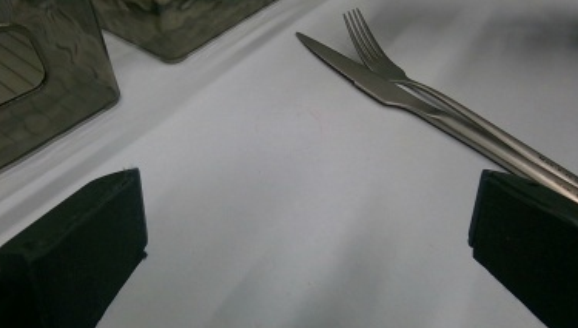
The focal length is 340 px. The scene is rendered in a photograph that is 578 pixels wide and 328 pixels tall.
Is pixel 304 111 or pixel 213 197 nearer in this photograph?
pixel 213 197

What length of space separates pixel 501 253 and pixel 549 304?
0.039 feet

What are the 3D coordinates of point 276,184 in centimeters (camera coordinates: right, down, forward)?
(-0.7, 1.0, 17.3)

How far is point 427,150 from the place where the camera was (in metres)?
0.201

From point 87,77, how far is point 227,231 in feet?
0.364

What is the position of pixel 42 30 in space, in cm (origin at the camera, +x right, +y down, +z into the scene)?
(-10.8, -5.9, 14.1)

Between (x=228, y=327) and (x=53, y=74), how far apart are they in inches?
5.56

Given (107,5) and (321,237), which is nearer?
(321,237)

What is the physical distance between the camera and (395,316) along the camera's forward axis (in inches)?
5.45

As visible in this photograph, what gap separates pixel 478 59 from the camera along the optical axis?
27.3cm

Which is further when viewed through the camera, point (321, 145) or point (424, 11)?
point (424, 11)

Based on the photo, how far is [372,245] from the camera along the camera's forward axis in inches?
6.20

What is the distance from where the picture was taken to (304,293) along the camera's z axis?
14.0 centimetres

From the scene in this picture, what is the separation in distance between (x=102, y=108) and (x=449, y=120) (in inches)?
8.25

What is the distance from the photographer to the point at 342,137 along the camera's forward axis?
199mm

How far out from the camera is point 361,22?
0.289 m

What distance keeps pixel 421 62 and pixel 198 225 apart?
21.0cm

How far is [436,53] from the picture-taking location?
0.272 meters

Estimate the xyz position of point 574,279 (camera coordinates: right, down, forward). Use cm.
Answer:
(5.0, 2.0, 6.1)

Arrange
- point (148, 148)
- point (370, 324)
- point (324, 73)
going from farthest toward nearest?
point (324, 73) → point (148, 148) → point (370, 324)

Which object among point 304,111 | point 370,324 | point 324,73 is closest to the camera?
point 370,324

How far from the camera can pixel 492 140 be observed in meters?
0.206

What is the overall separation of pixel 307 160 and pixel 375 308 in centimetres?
8.1
